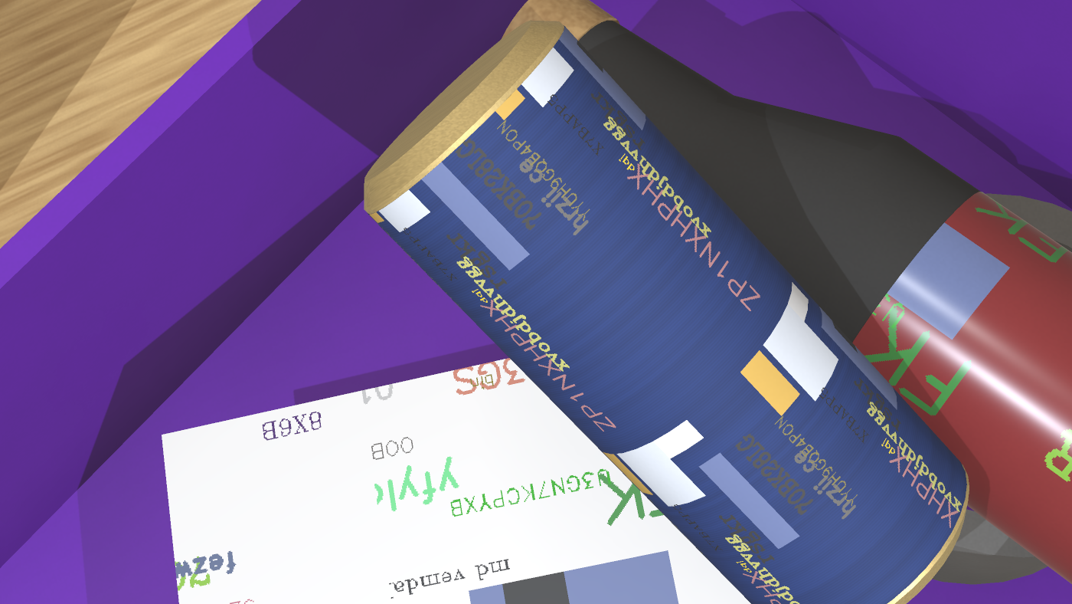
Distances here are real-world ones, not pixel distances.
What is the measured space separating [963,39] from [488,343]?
15.8 centimetres

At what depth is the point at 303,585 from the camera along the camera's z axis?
354 mm

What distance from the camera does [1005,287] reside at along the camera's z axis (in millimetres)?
323

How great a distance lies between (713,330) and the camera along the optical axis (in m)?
0.285

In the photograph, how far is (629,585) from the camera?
0.341m

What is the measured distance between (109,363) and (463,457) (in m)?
0.100

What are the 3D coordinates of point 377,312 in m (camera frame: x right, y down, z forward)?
(-0.046, 0.003, 0.441)

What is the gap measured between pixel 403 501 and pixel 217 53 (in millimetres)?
111

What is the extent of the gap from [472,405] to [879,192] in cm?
10.6

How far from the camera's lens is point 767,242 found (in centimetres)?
34.0

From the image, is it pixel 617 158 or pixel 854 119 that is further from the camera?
pixel 854 119

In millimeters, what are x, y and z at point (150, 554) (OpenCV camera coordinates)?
(-107, 70, 420)

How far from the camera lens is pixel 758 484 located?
0.959 ft

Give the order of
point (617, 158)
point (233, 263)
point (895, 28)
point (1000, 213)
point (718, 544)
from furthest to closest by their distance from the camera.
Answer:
point (895, 28)
point (233, 263)
point (1000, 213)
point (718, 544)
point (617, 158)

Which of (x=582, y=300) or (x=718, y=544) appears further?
(x=718, y=544)

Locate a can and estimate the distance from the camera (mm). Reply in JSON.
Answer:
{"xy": [667, 329], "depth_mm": 283}

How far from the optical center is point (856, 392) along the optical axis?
0.980 ft

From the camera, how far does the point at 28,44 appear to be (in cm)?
47.3
